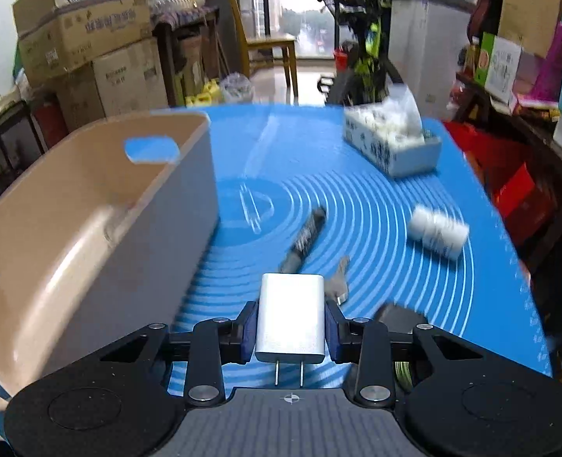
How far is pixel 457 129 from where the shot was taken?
33.25 inches

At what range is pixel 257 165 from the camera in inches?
15.83

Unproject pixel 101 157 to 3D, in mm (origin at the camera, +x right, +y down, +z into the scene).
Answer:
(-226, -92, 311)

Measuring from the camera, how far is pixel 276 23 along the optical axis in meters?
2.509

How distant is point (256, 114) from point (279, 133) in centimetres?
10.5

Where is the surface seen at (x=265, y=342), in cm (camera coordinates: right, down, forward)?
(-0.6, 4.7, 11.4)

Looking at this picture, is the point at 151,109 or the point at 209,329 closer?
the point at 209,329

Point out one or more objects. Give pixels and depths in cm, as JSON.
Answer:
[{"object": "white pill bottle", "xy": [437, 231], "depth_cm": 25.1}, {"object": "white charger plug", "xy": [291, 321], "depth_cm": 12.1}, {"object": "tissue box", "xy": [391, 143], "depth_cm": 34.2}, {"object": "blue mat", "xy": [371, 202], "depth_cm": 33.2}, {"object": "bin", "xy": [98, 221], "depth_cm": 32.8}, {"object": "black marker", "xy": [307, 239], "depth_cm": 27.7}]

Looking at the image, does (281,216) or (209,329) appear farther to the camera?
(281,216)

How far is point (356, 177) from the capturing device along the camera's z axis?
0.371 meters

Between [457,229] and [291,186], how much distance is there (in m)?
0.202

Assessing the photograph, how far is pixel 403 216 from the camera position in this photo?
1.026 feet

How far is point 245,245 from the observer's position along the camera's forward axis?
292mm

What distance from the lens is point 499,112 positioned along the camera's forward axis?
647 millimetres

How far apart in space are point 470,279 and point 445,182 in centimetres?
17.0

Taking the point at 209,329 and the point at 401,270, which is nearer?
the point at 209,329

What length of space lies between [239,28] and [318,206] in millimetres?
1886

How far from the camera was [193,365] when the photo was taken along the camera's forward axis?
0.068 metres
